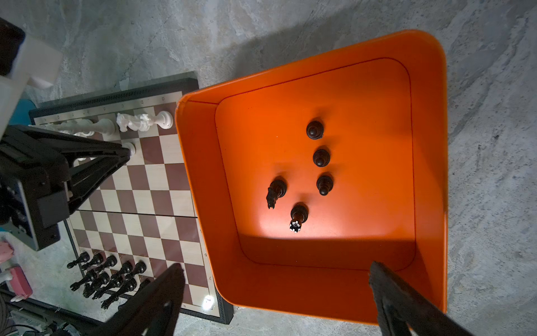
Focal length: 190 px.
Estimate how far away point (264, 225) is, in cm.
21.4
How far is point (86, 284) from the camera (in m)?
0.286
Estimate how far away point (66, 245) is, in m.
0.353
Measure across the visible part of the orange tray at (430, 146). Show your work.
True size ~ 18.4 cm
Edges: (199, 222), (447, 166)
Apparent size = sqrt((447 - 199)**2 + (222 - 166)**2) = 254 px
